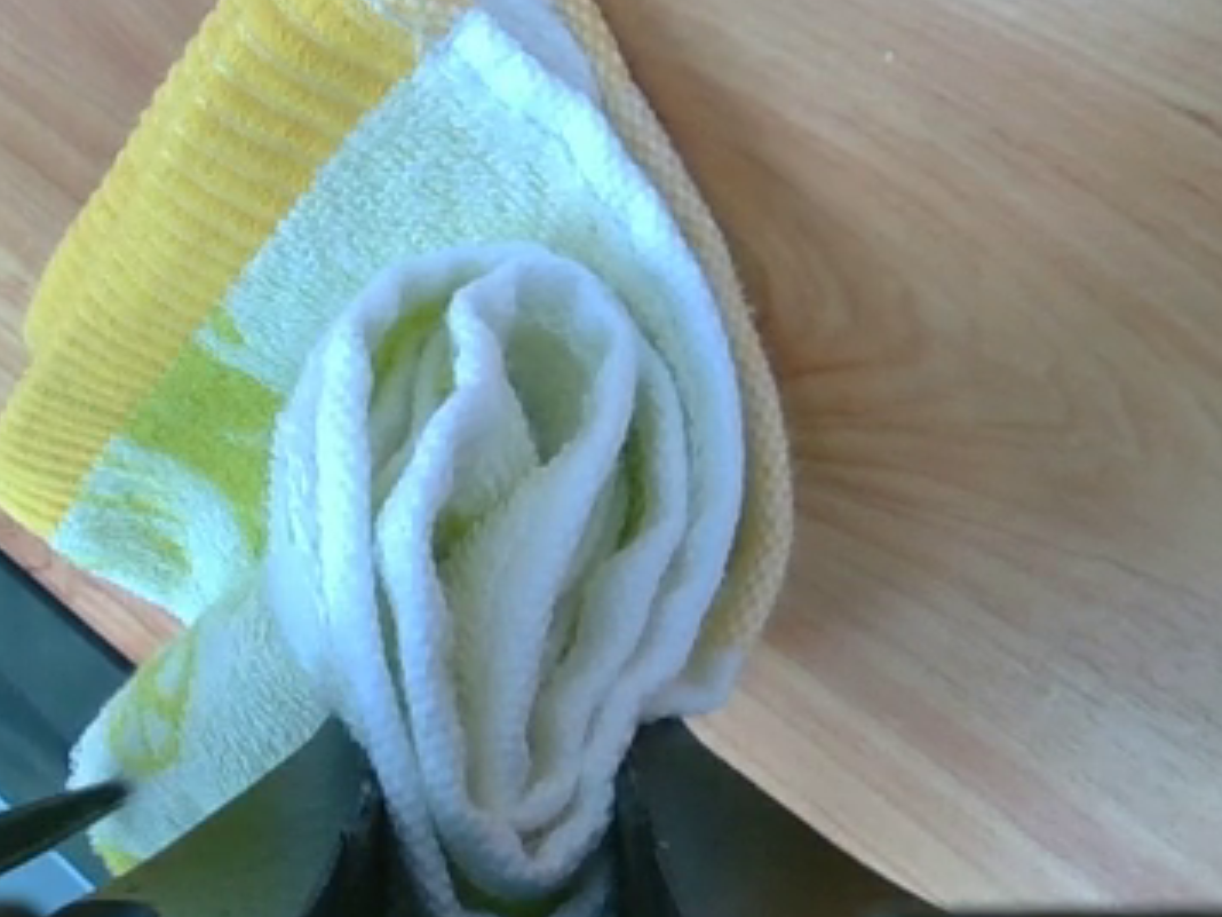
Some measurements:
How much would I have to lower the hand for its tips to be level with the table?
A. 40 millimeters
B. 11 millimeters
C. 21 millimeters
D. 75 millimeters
C
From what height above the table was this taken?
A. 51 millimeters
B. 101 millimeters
B
